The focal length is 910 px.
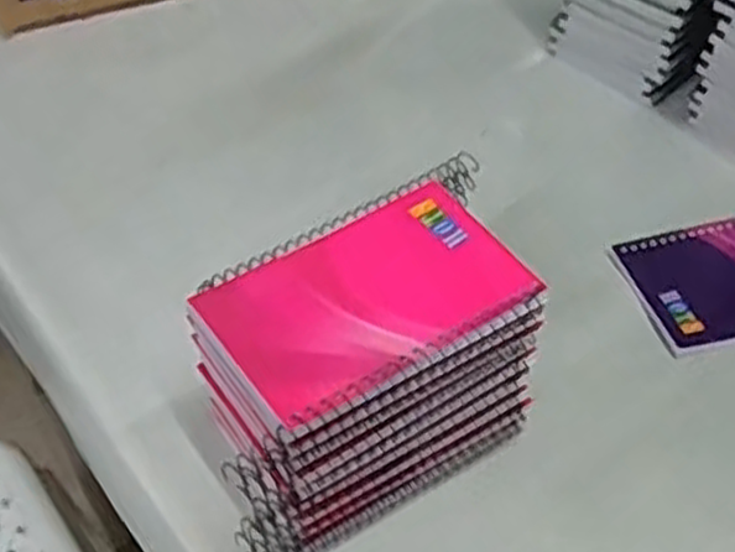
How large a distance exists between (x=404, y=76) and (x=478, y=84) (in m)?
0.06

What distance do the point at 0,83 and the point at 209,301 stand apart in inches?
14.79

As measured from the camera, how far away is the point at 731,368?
19.10 inches

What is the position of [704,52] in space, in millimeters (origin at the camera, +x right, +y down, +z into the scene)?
(221, -146, 604)

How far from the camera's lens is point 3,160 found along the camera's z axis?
1.921ft

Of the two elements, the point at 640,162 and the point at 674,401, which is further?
the point at 640,162

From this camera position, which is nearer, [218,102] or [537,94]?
[218,102]

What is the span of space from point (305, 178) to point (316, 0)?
0.686ft

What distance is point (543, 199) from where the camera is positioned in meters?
0.58

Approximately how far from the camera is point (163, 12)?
72.7 centimetres

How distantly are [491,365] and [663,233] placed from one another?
0.21 m

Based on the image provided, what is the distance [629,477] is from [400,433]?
0.406 ft

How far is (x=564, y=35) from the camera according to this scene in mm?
686

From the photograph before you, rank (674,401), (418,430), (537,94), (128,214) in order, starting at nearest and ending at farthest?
(418,430), (674,401), (128,214), (537,94)

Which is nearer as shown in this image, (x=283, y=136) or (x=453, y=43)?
(x=283, y=136)

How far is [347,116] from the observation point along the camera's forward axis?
65.4 centimetres

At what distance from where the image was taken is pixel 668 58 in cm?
63.0

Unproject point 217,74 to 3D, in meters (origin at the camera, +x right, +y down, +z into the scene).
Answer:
(-0.105, -0.140, 0.641)

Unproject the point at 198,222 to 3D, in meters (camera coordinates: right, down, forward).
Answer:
(-0.105, -0.033, 0.568)

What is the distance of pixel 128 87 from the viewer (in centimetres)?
64.0

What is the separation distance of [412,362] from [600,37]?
1.327 feet

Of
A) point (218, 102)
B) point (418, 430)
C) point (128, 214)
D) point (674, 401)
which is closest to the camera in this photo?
point (418, 430)

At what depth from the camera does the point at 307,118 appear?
643 millimetres
